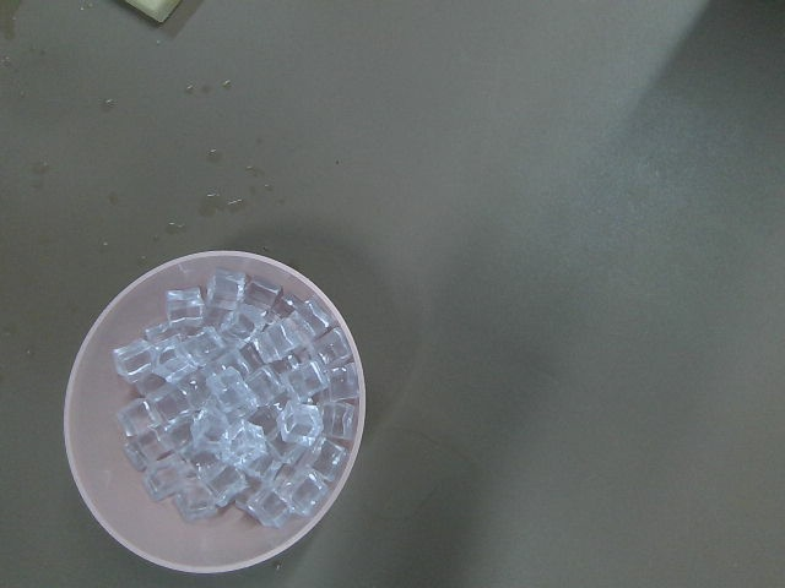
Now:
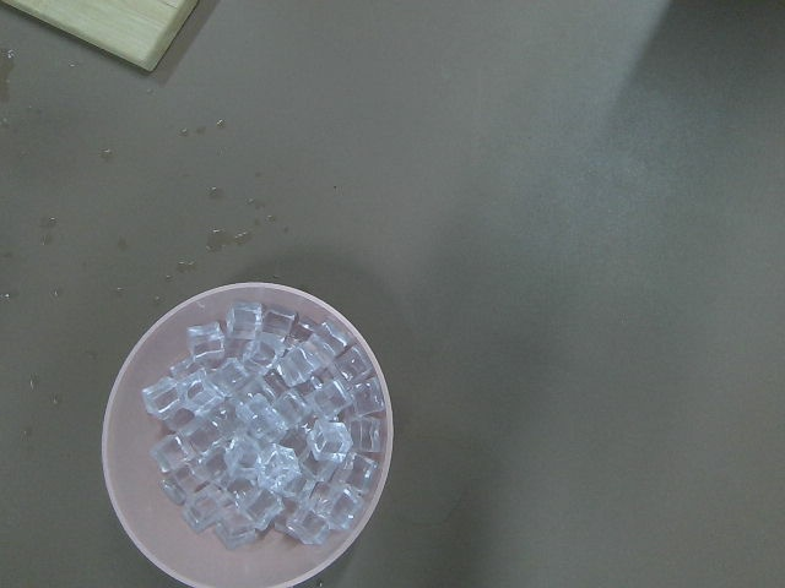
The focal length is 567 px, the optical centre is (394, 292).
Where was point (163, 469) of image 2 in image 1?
[128, 433]
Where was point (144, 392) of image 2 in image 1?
[115, 352]
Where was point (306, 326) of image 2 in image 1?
[289, 302]
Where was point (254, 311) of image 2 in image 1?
[237, 281]
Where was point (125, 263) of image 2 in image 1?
[114, 219]
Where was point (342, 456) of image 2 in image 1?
[312, 440]
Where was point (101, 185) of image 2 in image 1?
[98, 135]
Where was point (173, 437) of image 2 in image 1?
[141, 402]
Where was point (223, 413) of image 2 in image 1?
[193, 383]
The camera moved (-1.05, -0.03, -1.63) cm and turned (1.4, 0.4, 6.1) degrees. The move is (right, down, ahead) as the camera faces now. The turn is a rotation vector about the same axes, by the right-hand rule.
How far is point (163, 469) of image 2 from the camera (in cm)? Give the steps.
Match in image 1: (128, 433)
Lens distortion: small
With the camera's turn undone = (128, 433) rotated by (-1.4, -0.4, -6.1) degrees = (139, 476)
Shift in x = 139 - 163 = -24 px
Pixels from centre = 139 - 394 = -255 px
Depth = (focal length × move right - pixels from centre × move ahead) / shift = (567 × (-1.05) - (-255) × (-1.63)) / (-24) = (-595.35 - 415.65) / (-24) = -1011 / (-24) = 42.1 cm
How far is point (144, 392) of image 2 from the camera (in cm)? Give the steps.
Match in image 1: (115, 352)
Lens distortion: small
With the camera's turn undone = (115, 352) rotated by (-1.4, -0.4, -6.1) degrees = (118, 396)
Shift in x = 118 - 144 = -26 px
Pixels from centre = 118 - 394 = -276 px
Depth = (focal length × move right - pixels from centre × move ahead) / shift = (567 × (-1.05) - (-276) × (-1.63)) / (-26) = (-595.35 - 449.88) / (-26) = -1045.23 / (-26) = 40.2 cm
